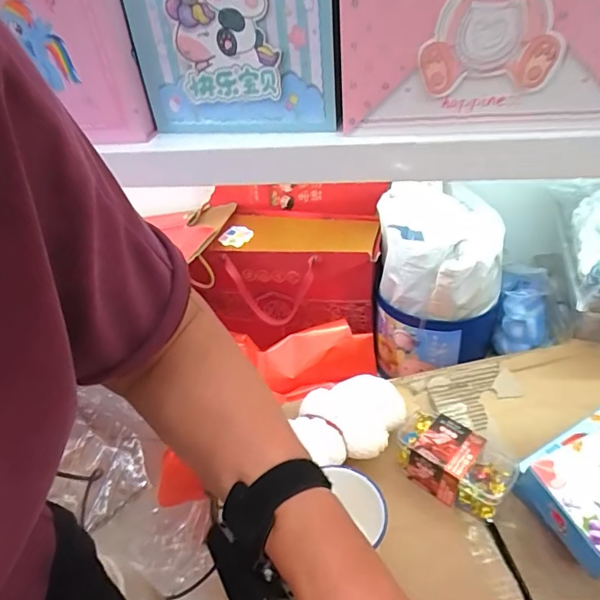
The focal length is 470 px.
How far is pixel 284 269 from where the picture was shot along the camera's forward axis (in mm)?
759

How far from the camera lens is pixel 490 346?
75.9 centimetres

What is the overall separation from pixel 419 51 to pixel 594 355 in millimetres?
453

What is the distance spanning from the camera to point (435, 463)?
47.8 cm

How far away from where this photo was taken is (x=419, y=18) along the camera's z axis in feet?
1.265

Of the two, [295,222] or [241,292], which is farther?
[295,222]

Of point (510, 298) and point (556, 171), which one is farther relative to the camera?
point (510, 298)

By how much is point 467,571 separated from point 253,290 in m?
0.479

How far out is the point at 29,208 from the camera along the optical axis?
15.9cm

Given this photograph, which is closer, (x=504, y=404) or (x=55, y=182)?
(x=55, y=182)

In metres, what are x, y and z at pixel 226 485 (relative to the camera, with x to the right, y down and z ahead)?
(-0.045, 0.115, 0.290)

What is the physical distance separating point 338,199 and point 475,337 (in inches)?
12.97

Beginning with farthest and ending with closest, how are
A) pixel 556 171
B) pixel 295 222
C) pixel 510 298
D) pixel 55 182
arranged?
pixel 295 222 → pixel 510 298 → pixel 556 171 → pixel 55 182

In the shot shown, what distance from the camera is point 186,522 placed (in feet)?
2.504

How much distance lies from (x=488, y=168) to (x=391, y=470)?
360 millimetres

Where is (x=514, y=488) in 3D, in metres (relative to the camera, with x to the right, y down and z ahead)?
(0.216, 0.190, 0.472)

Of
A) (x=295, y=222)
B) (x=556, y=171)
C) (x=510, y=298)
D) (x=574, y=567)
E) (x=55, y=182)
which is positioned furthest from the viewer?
(x=295, y=222)

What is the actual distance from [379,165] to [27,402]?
18.47 inches

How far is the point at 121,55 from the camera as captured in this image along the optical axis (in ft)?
1.841

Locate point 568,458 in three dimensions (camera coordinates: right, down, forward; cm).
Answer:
(24.9, 14.7, 43.4)

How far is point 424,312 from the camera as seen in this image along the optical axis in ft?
2.258

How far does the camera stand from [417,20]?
393 mm

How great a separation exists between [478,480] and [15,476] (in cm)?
43.5
